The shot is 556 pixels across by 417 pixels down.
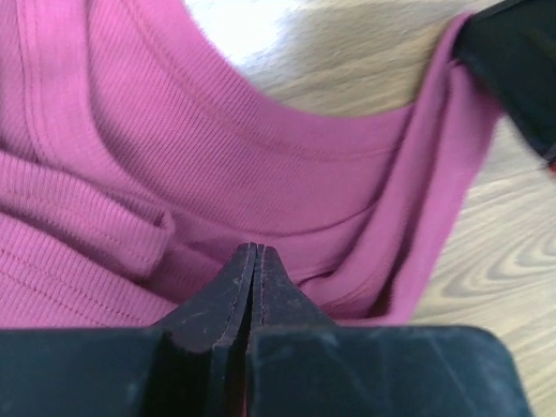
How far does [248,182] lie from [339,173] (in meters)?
0.04

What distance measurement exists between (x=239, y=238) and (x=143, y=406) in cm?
12.8

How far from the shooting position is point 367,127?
177 mm

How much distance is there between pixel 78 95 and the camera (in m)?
0.13

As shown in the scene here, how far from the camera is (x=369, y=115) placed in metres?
0.18

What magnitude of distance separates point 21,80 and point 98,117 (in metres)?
0.02

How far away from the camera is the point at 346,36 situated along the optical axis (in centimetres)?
16.8

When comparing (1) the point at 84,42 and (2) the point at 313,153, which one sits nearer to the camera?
(1) the point at 84,42

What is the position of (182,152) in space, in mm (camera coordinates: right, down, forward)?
(-34, -20, 149)

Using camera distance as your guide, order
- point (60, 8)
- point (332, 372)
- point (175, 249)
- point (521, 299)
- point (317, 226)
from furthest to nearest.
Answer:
point (521, 299) → point (317, 226) → point (175, 249) → point (60, 8) → point (332, 372)

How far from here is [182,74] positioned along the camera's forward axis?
0.471ft

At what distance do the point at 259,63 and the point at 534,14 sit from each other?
99 millimetres

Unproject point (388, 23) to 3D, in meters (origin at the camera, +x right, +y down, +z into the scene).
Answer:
(0.046, -0.077, 0.174)

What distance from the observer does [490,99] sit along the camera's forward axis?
0.19 metres

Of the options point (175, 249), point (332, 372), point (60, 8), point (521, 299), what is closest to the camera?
point (332, 372)

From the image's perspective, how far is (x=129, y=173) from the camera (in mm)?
144

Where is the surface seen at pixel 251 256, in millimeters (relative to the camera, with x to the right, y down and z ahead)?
(-8, 15, 128)

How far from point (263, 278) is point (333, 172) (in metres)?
0.08

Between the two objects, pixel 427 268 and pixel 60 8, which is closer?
pixel 60 8

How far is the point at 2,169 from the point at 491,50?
179 millimetres

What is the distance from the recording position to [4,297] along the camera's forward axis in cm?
13.2

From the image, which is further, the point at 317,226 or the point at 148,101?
the point at 317,226

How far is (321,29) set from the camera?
0.16 meters
